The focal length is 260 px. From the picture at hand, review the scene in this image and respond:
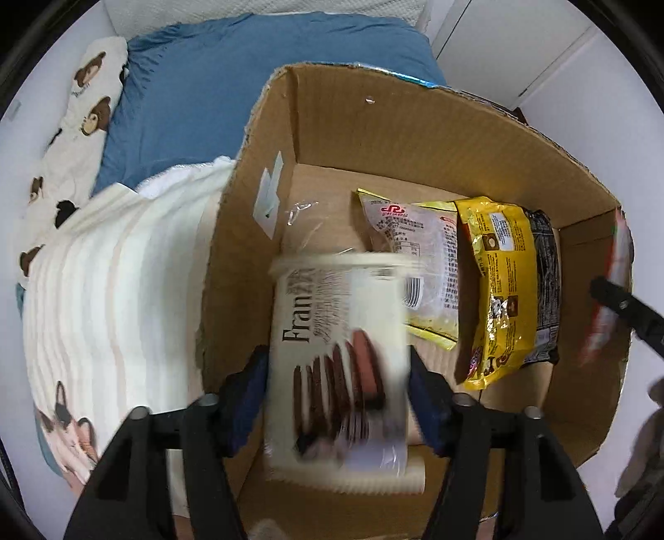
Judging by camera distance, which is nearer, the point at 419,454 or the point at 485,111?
the point at 485,111

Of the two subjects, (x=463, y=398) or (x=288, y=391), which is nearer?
(x=463, y=398)

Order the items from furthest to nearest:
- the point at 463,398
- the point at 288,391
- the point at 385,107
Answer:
1. the point at 385,107
2. the point at 288,391
3. the point at 463,398

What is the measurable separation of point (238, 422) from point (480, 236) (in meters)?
0.205

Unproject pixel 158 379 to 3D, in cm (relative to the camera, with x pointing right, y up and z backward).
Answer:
(-15.0, -8.0, -16.4)

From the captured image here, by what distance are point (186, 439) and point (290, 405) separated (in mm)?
48

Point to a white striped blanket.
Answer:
(103, 270)

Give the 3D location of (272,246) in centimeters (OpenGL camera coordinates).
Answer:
(-4.6, 2.6, -17.5)

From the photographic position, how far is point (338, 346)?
10.1 cm

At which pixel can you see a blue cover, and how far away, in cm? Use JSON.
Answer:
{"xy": [228, 83], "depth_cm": 57.6}

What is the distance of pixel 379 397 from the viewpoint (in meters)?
0.092

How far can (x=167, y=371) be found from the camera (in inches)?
6.52

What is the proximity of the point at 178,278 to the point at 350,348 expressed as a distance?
148 millimetres

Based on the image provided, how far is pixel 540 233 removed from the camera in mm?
182

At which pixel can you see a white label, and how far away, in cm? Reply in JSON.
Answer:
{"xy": [269, 195], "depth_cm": 14.6}

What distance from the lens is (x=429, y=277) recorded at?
0.167 metres

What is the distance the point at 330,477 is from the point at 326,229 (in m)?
0.169

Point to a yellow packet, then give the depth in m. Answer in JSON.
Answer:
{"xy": [498, 270], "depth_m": 0.174}

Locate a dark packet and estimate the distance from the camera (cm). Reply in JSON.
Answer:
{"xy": [544, 270], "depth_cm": 17.6}

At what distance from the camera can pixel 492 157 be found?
0.150 m

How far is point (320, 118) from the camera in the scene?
0.465 ft

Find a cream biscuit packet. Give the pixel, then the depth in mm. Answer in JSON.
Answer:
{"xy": [332, 332], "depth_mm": 104}

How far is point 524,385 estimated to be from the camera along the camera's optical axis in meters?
0.203
